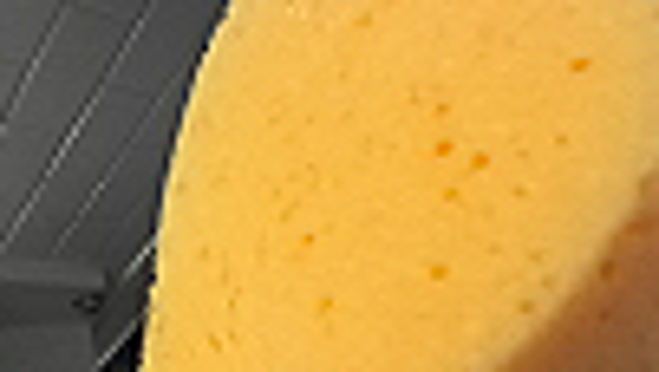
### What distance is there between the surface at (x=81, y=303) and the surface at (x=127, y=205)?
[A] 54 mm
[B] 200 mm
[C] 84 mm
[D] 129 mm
B

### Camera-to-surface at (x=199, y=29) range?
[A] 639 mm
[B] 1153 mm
A

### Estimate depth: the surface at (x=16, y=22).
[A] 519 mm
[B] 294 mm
A

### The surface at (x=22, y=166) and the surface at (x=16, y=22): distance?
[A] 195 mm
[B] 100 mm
A

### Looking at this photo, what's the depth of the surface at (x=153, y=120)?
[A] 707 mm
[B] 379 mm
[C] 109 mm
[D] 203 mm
A

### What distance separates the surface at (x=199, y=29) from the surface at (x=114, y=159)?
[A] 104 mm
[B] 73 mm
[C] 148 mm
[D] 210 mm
D

